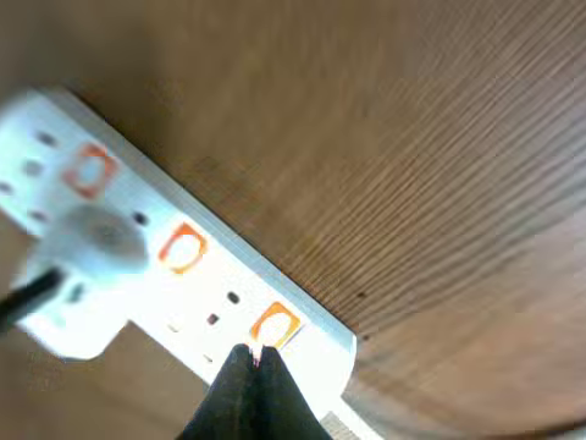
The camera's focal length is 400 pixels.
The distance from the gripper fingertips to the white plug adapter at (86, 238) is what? 9.2 centimeters.
